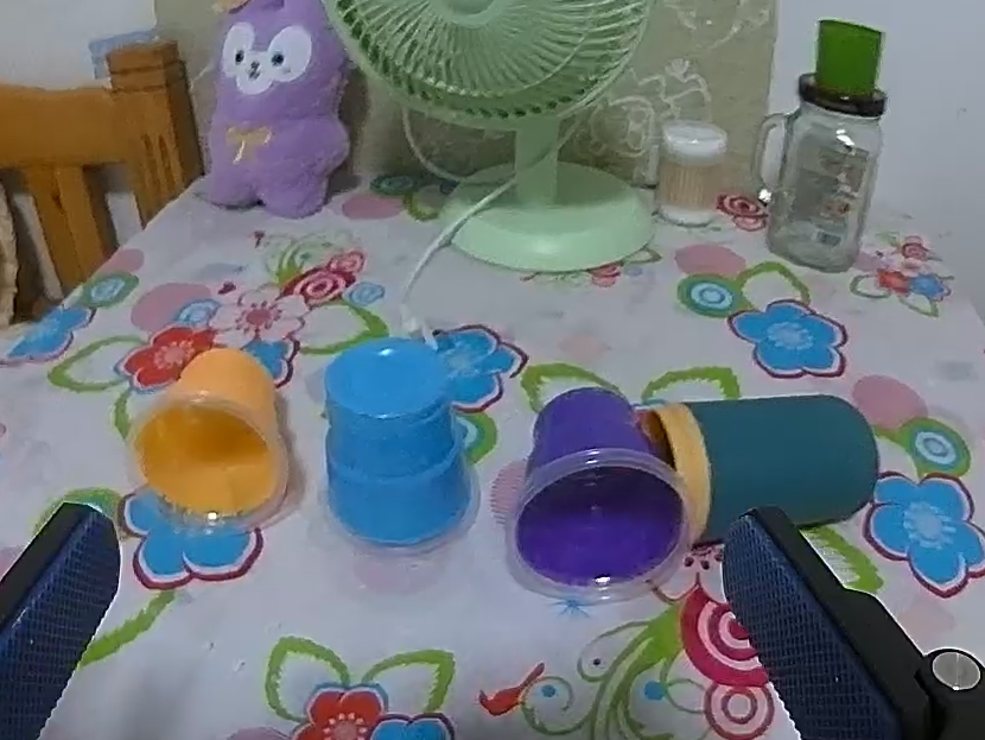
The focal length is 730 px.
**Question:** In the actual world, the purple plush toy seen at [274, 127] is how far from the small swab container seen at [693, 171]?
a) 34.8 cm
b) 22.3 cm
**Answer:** a

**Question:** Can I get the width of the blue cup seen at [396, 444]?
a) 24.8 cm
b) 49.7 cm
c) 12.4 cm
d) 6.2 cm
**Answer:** d

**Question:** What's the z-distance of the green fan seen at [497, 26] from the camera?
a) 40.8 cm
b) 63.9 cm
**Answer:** a

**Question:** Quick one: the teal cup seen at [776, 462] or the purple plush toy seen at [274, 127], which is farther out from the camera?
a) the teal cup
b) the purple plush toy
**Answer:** b

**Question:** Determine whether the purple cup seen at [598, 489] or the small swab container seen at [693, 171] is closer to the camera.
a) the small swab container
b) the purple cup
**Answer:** b

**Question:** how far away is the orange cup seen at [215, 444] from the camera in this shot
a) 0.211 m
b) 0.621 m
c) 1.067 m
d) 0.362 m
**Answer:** d

